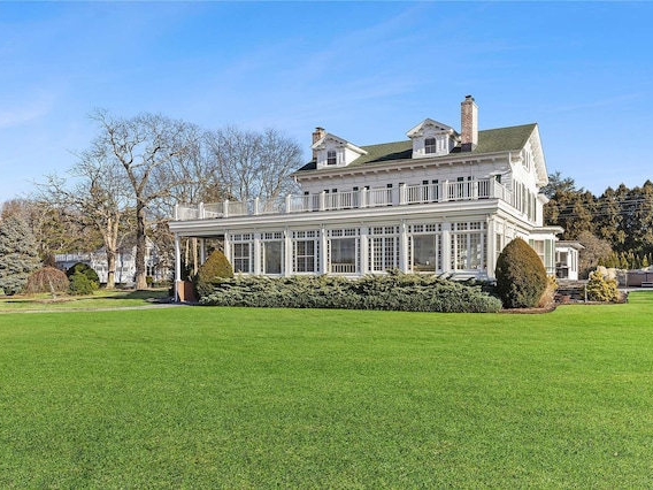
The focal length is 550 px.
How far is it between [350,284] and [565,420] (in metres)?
16.1

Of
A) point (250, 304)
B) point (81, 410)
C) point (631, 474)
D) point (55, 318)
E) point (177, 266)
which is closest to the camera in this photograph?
point (631, 474)

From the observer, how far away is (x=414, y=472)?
14.3 ft

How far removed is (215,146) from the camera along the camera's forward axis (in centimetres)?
5343

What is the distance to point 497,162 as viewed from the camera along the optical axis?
26.2 m

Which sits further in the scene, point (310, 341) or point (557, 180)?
point (557, 180)

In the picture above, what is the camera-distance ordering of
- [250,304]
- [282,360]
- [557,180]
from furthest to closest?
[557,180], [250,304], [282,360]

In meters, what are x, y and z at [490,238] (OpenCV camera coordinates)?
(6.28, -0.24, 21.10)

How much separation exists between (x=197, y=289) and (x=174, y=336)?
12245 mm

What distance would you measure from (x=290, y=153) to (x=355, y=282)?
34.3m

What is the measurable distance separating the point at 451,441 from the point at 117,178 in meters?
43.8

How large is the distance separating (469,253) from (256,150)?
1363 inches

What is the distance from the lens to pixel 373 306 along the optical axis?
20465mm

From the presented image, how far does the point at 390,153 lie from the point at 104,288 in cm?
2903

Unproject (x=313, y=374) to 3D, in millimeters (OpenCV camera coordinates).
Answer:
(-196, 1916, 8157)

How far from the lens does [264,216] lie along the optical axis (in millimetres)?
25944

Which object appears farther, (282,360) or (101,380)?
(282,360)

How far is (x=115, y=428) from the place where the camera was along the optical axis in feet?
18.3

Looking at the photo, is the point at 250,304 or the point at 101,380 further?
the point at 250,304

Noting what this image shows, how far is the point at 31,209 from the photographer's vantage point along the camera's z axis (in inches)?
1822

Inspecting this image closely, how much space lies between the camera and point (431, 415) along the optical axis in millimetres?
5896

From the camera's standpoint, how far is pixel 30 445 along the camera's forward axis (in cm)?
508

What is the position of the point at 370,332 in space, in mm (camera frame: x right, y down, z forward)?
(1059, 2103, 13162)
